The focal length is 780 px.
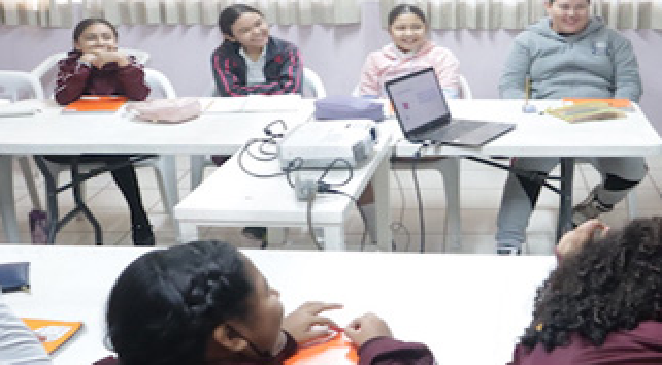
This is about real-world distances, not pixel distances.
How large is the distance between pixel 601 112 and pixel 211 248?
86.9 inches

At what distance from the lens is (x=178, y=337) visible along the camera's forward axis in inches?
43.2

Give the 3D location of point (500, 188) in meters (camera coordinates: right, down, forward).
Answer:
(0.97, 0.04, 4.39)

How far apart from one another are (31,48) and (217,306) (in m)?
4.74

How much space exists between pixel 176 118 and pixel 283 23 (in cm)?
189

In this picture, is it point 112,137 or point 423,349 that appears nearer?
point 423,349

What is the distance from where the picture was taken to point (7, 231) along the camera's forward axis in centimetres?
366

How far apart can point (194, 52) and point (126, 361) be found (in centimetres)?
431

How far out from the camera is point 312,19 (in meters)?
4.97

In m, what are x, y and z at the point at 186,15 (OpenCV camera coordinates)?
(-0.87, -1.05, 5.11)

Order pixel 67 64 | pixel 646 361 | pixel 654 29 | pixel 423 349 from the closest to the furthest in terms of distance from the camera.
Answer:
pixel 646 361, pixel 423 349, pixel 67 64, pixel 654 29

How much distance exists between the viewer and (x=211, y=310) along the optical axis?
112cm

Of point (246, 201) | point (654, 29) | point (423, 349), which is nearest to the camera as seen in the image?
point (423, 349)

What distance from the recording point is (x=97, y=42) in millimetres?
3833

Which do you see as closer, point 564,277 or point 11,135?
point 564,277

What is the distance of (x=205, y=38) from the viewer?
5196mm

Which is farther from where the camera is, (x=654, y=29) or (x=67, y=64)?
(x=654, y=29)

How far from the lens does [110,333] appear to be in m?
1.14

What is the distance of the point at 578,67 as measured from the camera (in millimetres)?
3489

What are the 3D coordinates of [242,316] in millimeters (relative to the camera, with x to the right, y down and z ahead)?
(-114, 183, 1159)

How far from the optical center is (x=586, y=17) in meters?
3.47

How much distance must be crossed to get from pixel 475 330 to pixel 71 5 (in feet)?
14.4

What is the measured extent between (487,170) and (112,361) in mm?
3604
